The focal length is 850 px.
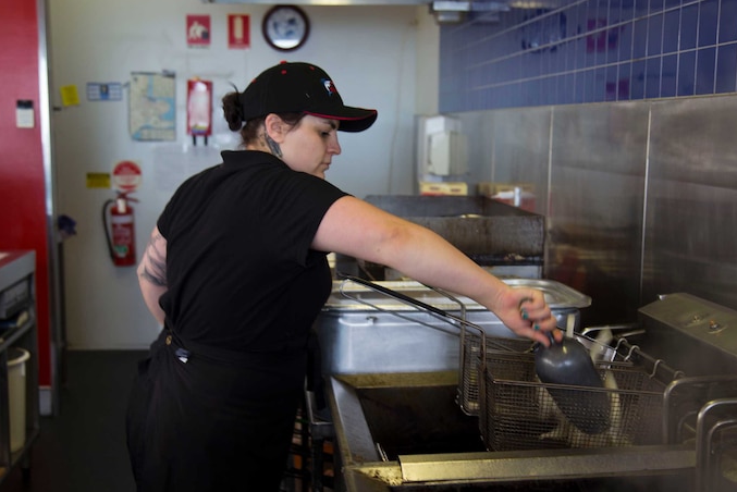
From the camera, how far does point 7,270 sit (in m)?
3.35

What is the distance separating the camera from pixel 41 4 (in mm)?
4087

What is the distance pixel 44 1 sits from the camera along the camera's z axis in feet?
13.4

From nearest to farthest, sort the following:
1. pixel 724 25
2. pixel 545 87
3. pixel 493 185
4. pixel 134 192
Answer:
pixel 724 25, pixel 545 87, pixel 493 185, pixel 134 192

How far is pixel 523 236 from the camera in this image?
8.68 ft

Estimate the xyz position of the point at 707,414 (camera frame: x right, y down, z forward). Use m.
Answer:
(0.57, 0.29, 1.45)

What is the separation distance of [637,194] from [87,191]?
4.08 metres

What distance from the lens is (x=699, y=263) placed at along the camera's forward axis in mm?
2066

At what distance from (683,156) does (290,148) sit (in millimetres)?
992

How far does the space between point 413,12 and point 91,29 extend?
82.2 inches

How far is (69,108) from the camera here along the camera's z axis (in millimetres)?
5460

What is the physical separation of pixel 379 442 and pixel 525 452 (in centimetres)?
51

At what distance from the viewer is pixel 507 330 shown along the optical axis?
7.01 ft

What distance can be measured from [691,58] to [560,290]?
0.66m

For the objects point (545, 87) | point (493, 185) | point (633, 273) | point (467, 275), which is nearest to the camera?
point (467, 275)

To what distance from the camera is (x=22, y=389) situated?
137 inches

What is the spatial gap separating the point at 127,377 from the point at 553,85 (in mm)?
3164

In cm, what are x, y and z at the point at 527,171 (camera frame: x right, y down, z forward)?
(62, -29, 334)

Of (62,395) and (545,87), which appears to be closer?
(545,87)

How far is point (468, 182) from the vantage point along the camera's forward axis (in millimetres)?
4243

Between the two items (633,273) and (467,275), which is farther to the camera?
(633,273)

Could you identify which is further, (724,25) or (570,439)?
(724,25)

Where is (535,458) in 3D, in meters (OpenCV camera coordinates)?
(0.29, 0.38, 1.50)
